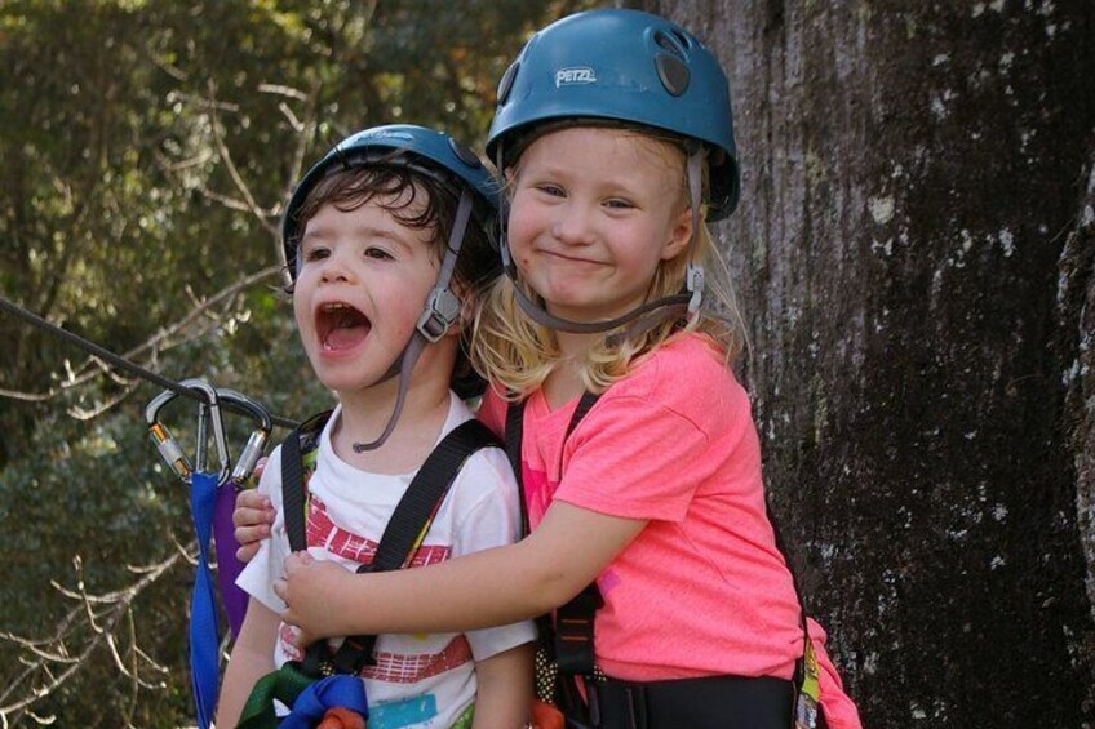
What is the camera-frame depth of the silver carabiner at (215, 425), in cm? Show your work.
Opposite edges: (199, 378), (219, 486)
Physical size parallel to the image plane ≈ 22.6 cm
Apparent size = √((219 - 199)² + (486 - 378)²) = 110 px
Focal length ≈ 1470 px
Distance from the camera = focal length × physical size / apparent size = 1470 × 22.6 / 110 = 302.0 cm
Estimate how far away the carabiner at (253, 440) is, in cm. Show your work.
Opposite edges: (225, 388), (240, 484)
Physical size parallel to the image plane ≈ 20.1 cm
Apparent size = √((240 - 225)² + (484 - 388)²) = 97 px
Distance from the camera = focal length × physical size / apparent size = 1470 × 20.1 / 97 = 304.6 cm
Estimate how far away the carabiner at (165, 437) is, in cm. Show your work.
Opposite edges: (164, 390), (184, 482)
Physical size parallel to the image plane ≈ 19.3 cm
Apparent size = √((184 - 164)² + (482 - 390)²) = 94 px
Distance from the camera = focal length × physical size / apparent size = 1470 × 19.3 / 94 = 301.8 cm
